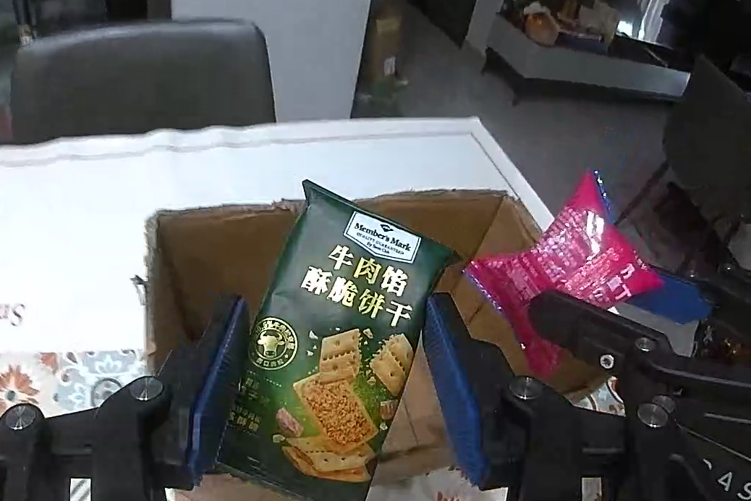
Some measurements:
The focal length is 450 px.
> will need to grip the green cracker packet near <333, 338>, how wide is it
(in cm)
The green cracker packet near <333, 338>: about 4.1 centimeters.
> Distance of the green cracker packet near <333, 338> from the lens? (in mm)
I'd estimate 107 millimeters.
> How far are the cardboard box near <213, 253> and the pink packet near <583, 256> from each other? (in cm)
Estimated: 20.1 centimeters.
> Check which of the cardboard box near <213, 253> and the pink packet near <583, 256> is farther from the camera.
The cardboard box is deeper.
